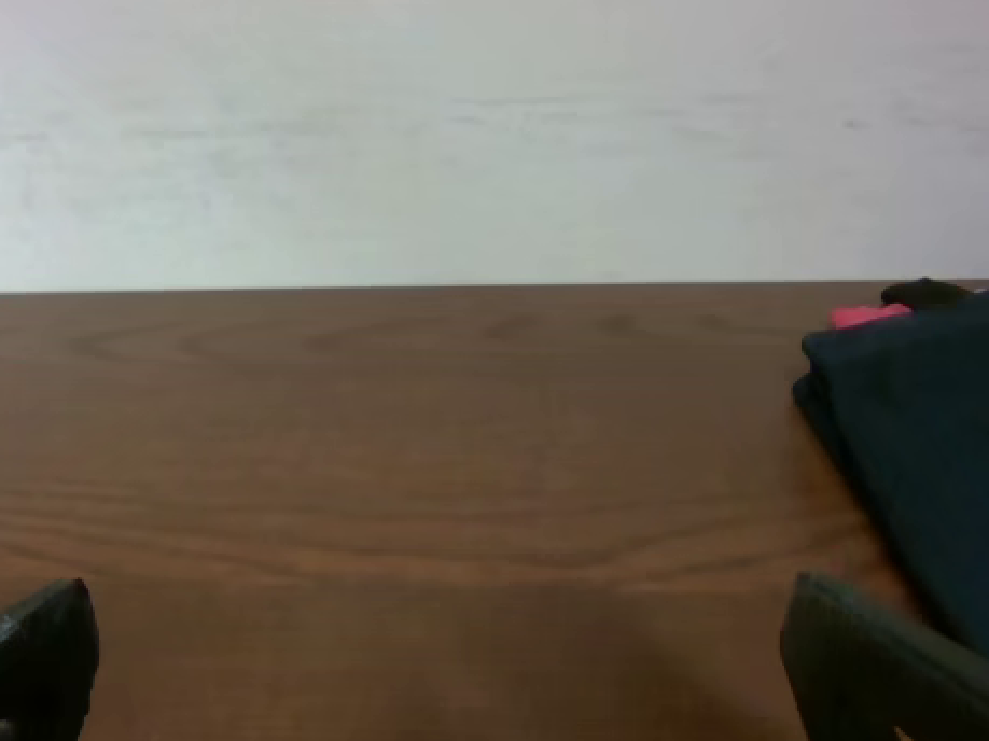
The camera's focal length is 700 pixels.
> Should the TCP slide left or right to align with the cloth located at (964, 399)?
Right.
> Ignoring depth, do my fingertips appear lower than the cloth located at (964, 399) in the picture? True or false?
True.
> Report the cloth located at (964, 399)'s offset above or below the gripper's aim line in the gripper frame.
Down 0.081 metres.
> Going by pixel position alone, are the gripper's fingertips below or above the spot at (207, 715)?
Above.
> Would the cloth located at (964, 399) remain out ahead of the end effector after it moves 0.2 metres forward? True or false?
True.
